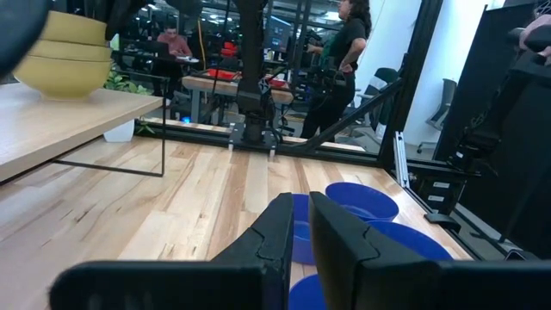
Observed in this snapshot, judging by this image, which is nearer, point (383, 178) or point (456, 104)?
point (383, 178)

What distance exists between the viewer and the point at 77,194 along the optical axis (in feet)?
1.45

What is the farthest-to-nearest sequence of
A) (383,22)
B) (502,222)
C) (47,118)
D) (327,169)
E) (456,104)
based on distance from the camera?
1. (383,22)
2. (456,104)
3. (502,222)
4. (327,169)
5. (47,118)

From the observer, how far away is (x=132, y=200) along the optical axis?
17.67 inches

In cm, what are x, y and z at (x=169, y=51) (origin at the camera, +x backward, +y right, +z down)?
(-352.6, -137.8, -135.9)

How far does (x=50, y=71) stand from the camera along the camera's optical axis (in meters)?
0.32

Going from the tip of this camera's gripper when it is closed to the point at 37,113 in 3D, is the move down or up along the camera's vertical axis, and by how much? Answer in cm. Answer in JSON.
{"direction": "up", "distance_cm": 6.9}

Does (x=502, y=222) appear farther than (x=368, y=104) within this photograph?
Yes

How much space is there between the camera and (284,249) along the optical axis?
6.3 cm

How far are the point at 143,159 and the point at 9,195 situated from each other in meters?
0.23

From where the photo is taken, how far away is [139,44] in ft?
11.58

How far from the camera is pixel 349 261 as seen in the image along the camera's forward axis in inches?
2.55

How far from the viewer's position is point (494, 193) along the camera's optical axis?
7.820 feet

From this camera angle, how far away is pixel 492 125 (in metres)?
0.74

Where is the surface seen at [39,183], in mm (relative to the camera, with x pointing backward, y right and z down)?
(-451, -390, 42)

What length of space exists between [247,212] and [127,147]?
0.37 meters

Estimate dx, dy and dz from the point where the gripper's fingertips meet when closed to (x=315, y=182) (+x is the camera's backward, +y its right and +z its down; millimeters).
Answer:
(-524, 76, 35)

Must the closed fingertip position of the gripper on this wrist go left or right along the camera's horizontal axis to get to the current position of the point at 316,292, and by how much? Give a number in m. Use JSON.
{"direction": "right", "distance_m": 0.032}

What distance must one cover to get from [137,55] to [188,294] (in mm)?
4168

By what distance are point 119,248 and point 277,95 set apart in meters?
1.74

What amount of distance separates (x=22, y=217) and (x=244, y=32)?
486mm

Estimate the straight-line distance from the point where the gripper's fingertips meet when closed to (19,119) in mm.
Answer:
326

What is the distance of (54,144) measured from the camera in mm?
239

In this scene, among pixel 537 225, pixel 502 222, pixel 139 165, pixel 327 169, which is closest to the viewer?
pixel 139 165

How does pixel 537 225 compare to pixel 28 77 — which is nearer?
pixel 28 77

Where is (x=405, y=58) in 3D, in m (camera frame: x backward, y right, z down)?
(-0.699, 0.322, -0.252)

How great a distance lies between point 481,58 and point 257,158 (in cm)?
268.8
